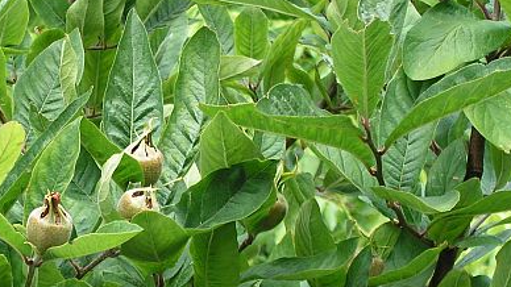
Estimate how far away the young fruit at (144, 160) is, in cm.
140.0
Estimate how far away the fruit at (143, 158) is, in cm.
140.0
